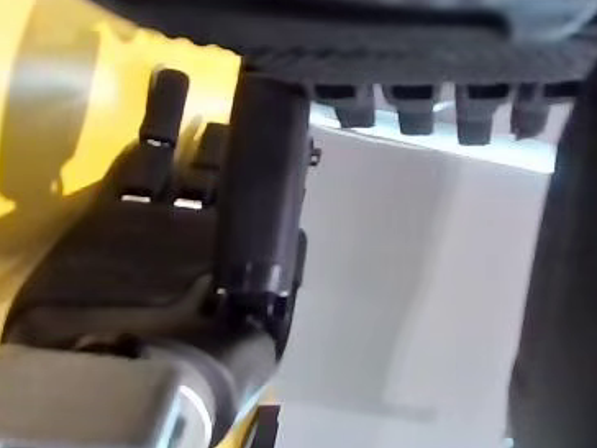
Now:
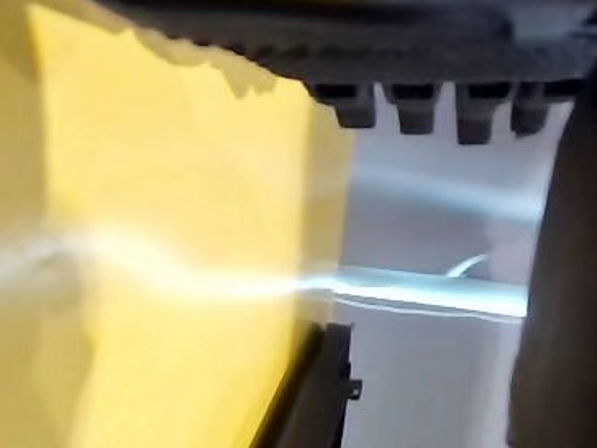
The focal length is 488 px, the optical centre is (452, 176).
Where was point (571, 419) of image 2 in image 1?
on the gripper
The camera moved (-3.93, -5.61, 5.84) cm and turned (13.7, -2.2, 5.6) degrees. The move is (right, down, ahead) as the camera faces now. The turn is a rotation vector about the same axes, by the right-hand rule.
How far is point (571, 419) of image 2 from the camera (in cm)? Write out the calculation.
Same point in image 1: it moves with the camera, so can't triangulate
Depth by eye ≈ 6.2 cm
